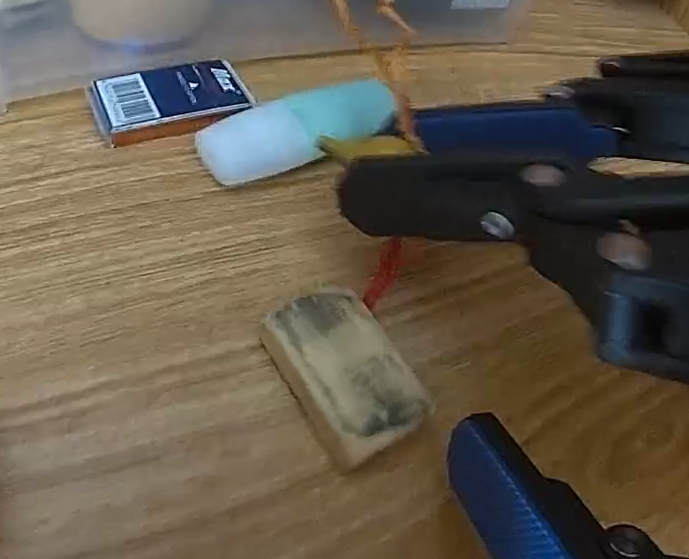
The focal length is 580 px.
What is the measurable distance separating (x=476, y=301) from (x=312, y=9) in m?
0.116

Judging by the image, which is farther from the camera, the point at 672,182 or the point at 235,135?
the point at 235,135

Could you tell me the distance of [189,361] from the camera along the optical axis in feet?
0.418

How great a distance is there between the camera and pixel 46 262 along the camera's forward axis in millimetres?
130

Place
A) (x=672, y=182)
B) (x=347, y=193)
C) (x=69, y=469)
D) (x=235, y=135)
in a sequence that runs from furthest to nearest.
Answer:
1. (x=235, y=135)
2. (x=347, y=193)
3. (x=69, y=469)
4. (x=672, y=182)

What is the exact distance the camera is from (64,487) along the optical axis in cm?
10.3

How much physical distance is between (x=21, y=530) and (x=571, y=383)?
0.142 m

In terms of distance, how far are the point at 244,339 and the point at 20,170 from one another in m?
0.083

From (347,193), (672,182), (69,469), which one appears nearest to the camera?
(672,182)

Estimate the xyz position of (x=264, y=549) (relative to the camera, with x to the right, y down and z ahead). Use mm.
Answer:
(-14, 55, 108)

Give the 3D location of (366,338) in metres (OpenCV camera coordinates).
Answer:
(0.005, 0.013, 0.132)

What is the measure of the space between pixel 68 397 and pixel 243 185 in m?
0.079

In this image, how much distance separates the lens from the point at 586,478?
13.7 centimetres

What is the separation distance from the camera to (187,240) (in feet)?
0.481

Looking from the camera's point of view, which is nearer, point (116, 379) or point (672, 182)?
point (672, 182)

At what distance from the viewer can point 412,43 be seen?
0.761ft

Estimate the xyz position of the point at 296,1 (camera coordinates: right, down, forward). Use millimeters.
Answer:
(-13, -96, 183)

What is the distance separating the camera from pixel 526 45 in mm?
269

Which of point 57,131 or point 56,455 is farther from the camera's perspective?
point 57,131

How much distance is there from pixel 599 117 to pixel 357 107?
8.2 cm

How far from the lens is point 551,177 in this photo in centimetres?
9.8

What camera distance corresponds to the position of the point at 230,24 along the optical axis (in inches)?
7.00

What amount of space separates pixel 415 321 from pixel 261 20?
11.4 centimetres
